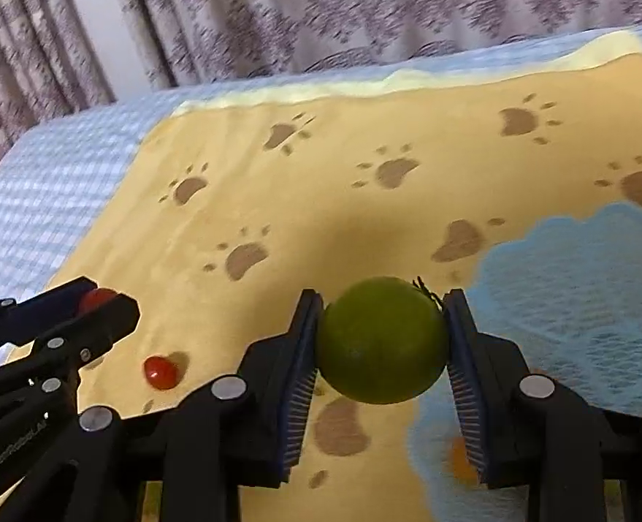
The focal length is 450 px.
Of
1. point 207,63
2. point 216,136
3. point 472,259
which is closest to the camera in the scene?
point 472,259

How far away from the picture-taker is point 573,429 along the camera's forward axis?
0.063 m

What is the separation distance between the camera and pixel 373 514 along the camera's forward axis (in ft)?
0.745

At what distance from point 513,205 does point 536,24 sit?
22.74 inches

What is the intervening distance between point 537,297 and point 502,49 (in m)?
0.420

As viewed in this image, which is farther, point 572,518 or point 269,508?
point 269,508

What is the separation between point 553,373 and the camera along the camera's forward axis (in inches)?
9.36

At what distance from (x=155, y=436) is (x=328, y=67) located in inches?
36.07

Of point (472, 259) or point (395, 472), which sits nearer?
point (395, 472)

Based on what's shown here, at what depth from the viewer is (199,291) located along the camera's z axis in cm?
38.9

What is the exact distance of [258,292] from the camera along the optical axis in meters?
0.370

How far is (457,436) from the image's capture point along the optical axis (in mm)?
219

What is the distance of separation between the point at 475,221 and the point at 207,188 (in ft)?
0.976

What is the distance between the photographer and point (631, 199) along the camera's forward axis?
286 mm

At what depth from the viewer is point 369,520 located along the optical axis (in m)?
0.225

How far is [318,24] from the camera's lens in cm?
81.9

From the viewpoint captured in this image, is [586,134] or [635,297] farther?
[586,134]

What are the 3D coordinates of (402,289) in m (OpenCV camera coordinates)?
(0.020, 0.007, 0.110)

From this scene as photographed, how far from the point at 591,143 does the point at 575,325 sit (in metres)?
0.189

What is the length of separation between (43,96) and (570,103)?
1203mm

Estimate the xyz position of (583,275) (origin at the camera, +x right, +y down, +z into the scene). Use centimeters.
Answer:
(16.0, 1.4, 24.3)

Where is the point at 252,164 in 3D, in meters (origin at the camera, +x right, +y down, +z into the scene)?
(-0.078, -0.105, 0.489)

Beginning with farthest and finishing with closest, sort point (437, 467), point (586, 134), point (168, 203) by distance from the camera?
1. point (168, 203)
2. point (586, 134)
3. point (437, 467)
